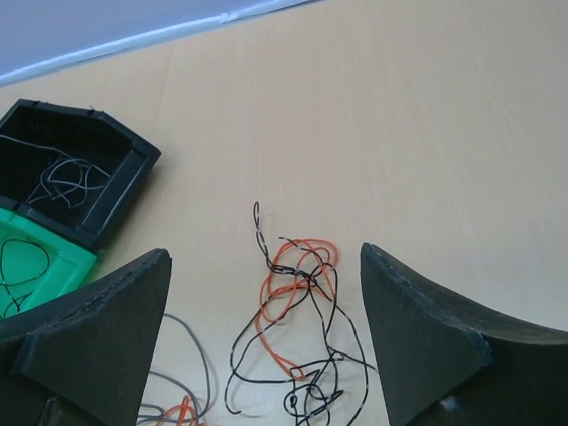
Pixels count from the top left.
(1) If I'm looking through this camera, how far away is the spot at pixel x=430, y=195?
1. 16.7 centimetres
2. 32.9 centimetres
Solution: 2
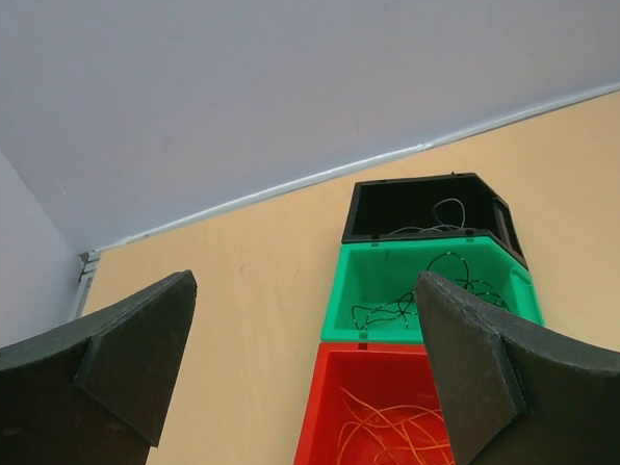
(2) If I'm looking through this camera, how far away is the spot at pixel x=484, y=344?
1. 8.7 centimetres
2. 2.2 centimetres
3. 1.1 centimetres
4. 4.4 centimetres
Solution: 1
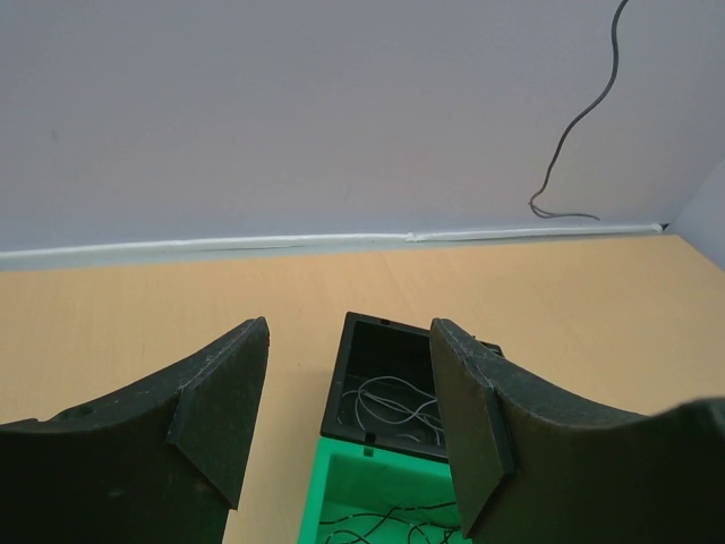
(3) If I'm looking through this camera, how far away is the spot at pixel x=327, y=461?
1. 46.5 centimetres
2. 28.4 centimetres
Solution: 2
